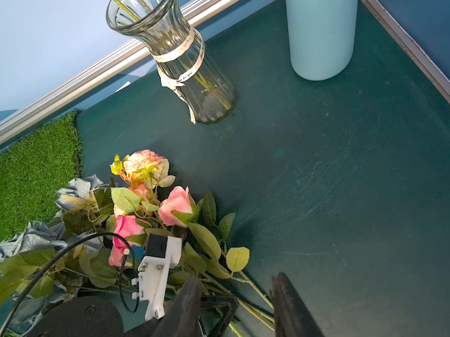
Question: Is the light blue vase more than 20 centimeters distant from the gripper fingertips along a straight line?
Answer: Yep

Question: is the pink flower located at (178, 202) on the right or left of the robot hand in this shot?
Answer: left

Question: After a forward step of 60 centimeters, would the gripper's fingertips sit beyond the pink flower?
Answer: Yep

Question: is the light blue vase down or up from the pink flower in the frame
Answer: up

